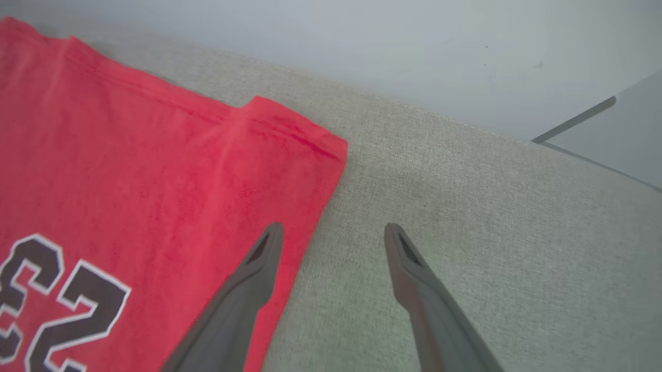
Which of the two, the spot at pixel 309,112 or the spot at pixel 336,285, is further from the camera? spot at pixel 309,112
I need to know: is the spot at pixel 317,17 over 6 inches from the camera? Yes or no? yes
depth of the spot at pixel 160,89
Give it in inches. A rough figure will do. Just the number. 8
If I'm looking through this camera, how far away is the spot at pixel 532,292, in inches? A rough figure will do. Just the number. 8
